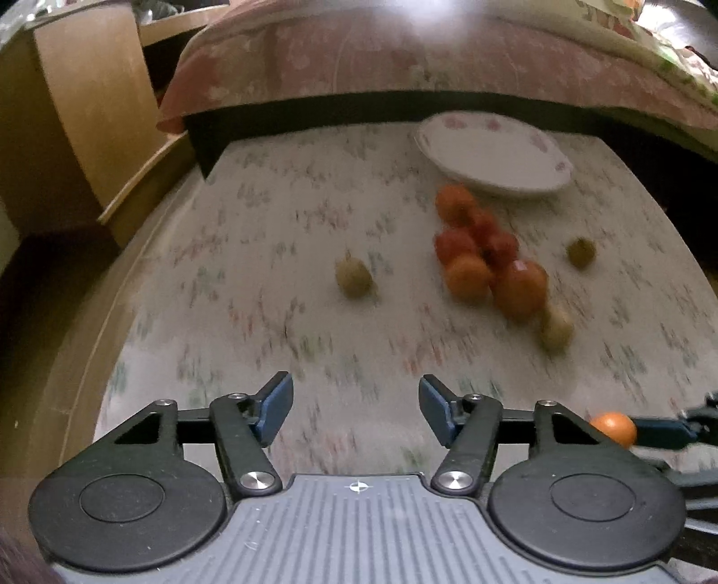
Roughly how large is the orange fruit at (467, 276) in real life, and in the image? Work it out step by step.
Actual size ≈ 3.4 cm
Edge pixels: (455, 258), (482, 300)
Size in pixels = √((482 - 455)² + (300 - 258)²) = 50 px
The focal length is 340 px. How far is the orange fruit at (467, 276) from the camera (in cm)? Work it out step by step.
Depth = focal length × actual size / size in pixels = 340 × 3.4 / 50 = 23.1 cm
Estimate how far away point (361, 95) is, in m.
0.38
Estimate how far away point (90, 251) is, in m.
0.65
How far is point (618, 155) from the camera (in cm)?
40.1
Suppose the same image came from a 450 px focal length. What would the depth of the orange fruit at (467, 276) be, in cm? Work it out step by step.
Depth = focal length × actual size / size in pixels = 450 × 3.4 / 50 = 30.6 cm
